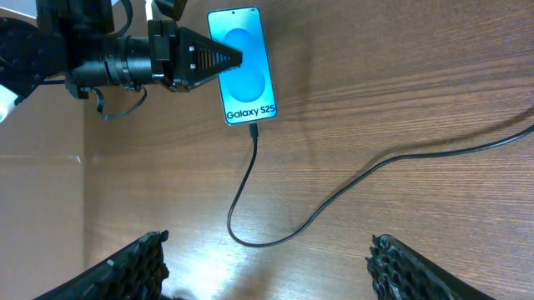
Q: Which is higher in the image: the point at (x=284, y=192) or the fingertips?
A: the point at (x=284, y=192)
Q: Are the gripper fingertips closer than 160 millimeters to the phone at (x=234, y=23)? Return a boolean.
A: false
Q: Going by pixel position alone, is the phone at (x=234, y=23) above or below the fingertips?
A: above
